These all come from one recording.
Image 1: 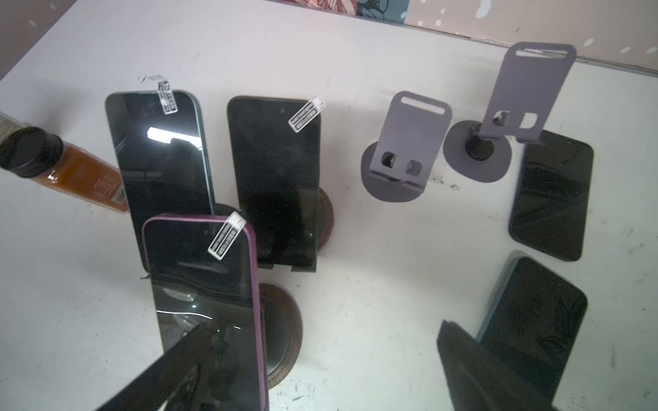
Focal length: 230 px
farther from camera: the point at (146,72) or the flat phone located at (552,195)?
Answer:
point at (146,72)
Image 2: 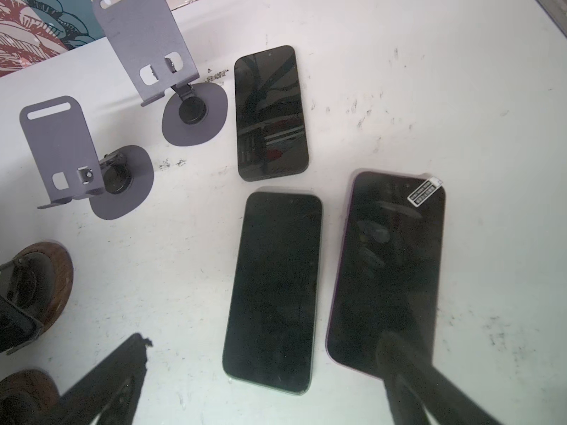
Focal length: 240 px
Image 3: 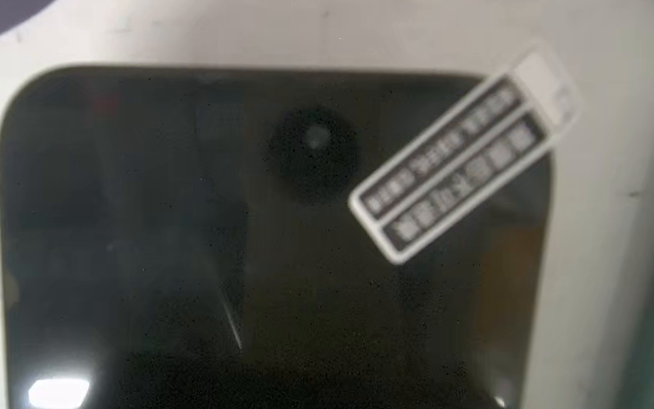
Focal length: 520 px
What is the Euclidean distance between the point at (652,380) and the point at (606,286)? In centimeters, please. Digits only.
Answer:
1.7
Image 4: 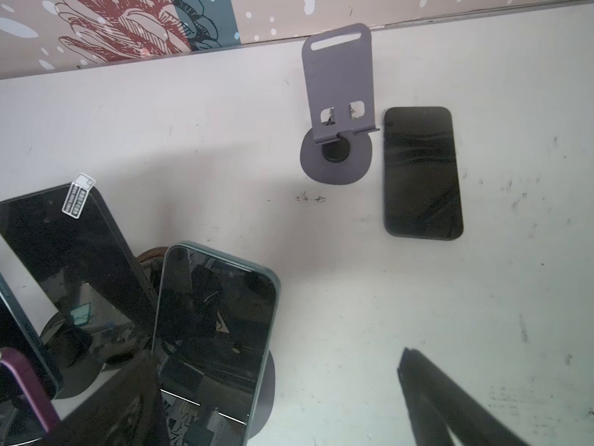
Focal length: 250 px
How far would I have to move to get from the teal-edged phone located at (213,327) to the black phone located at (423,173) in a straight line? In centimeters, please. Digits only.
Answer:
24.9
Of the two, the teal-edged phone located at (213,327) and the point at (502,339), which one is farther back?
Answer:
point at (502,339)
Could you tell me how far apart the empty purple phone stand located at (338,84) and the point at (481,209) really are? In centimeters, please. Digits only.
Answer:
18.5
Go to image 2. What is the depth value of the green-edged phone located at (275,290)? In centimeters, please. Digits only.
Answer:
19.9
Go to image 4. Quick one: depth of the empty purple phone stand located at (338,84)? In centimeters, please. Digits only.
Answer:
22.5
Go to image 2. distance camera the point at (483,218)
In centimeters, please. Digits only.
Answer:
20.5
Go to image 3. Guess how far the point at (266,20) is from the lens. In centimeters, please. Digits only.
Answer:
10.5
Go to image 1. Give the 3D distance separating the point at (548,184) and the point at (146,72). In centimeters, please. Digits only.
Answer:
59.0
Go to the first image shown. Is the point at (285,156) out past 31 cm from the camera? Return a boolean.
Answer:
false
